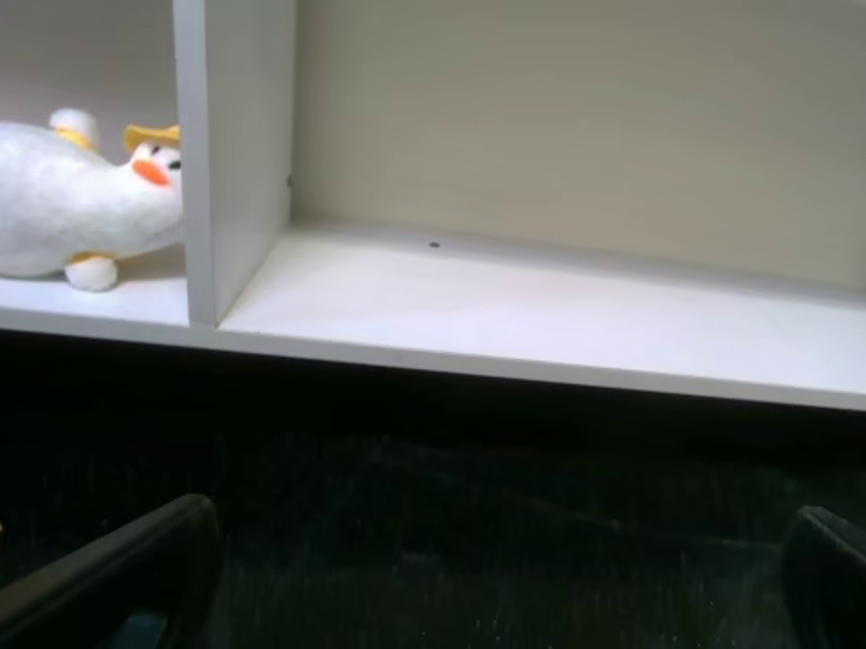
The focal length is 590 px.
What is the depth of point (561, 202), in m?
0.48
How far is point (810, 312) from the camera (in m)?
0.46
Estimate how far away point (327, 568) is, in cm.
28.7
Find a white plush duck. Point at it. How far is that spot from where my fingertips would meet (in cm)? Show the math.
Where the fingertips would meet: at (503, 511), depth ≈ 9.9 cm
White plush duck: at (49, 210), depth ≈ 27.7 cm
Forward = object depth − fingertip depth = 27.7 − 9.9 = 17.8 cm
Right of the fingertips ≈ -21.4 cm
Down from the fingertips ≈ -8.7 cm
Distance = √(forward² + right² + down²) = √(17.8² + (-21.4)² + (-8.7)²) = 29.2 cm
